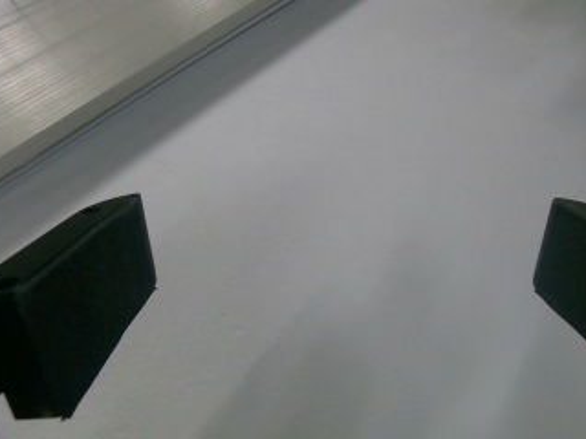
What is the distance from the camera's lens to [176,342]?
14.7 cm

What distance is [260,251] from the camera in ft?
0.552

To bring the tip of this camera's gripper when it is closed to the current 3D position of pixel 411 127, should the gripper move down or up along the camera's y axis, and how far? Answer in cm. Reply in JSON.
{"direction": "up", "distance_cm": 5.5}

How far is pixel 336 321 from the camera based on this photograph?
14.8cm

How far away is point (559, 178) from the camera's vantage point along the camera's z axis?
0.179 metres

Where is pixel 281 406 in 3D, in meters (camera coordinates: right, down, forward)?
(-0.004, 0.062, 0.131)

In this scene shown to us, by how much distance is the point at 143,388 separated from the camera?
0.455ft

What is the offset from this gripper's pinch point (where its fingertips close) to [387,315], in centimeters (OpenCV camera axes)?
(1.9, 3.0, 3.6)

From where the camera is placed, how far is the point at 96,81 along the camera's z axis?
0.735 feet

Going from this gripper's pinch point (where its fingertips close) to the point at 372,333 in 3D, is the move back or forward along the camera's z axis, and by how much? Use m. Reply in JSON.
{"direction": "forward", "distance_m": 0.032}

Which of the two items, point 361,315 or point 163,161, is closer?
point 361,315

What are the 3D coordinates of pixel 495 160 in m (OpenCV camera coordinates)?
(0.099, -0.029, 0.188)

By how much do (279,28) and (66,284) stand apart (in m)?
0.247

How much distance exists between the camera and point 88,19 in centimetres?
26.9

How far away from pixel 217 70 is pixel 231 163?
0.265ft

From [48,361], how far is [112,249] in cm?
2.3

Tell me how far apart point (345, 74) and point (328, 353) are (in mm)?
166

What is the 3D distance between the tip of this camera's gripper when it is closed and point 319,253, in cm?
5.5

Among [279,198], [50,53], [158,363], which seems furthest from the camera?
[50,53]

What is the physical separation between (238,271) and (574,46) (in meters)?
0.246

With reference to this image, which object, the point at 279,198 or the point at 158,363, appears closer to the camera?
the point at 158,363

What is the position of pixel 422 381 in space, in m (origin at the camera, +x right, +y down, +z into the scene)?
(0.044, 0.055, 0.133)

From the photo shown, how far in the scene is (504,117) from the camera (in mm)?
204

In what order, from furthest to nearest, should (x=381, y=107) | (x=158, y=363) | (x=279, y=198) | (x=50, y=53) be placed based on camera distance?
(x=50, y=53)
(x=381, y=107)
(x=279, y=198)
(x=158, y=363)

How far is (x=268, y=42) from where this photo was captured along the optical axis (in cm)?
26.0

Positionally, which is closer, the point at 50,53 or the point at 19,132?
the point at 19,132

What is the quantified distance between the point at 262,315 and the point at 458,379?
7.3cm
